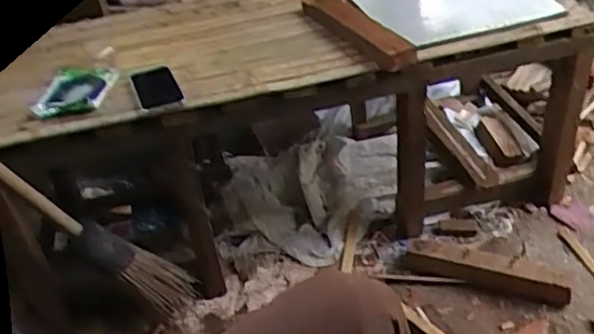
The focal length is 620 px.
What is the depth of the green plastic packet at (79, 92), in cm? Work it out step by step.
Edge pixels: (30, 108), (119, 73)
True size: about 16.0 cm
Size in pixels = sqrt((119 - 30)^2 + (108 - 73)^2) = 96 px
Distance = focal length * true size / size in pixels = 620 * 16.0 / 96 = 103.3 cm
